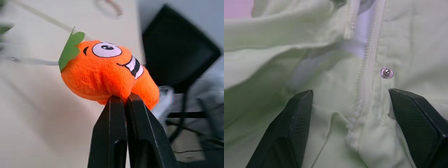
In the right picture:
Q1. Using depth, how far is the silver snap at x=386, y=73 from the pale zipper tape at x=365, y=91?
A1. 21 millimeters

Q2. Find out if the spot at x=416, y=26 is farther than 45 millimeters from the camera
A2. Yes

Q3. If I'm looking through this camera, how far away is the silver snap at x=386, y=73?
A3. 96 millimeters

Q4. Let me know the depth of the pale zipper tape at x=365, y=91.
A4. 91 millimeters

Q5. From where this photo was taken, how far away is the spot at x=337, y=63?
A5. 105 millimeters

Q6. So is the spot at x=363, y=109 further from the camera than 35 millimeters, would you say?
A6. Yes

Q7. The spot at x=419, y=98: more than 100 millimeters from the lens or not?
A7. No

